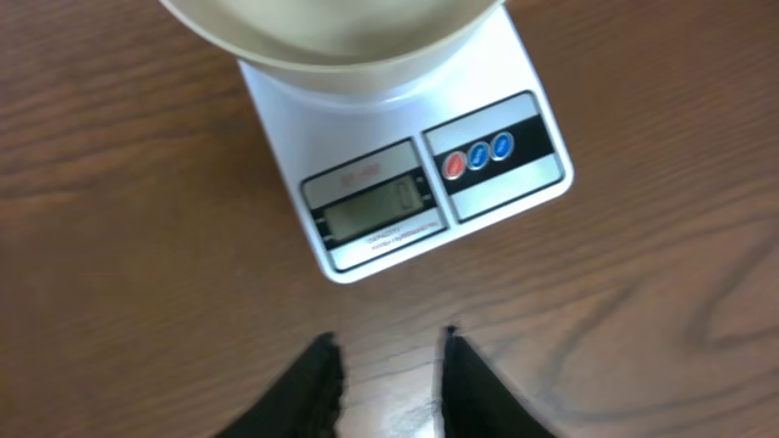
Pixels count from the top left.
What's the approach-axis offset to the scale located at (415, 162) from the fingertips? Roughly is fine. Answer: about 0.14m
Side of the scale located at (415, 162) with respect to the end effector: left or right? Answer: right
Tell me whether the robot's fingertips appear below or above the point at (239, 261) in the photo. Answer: below
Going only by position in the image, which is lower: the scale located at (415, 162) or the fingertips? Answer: the fingertips
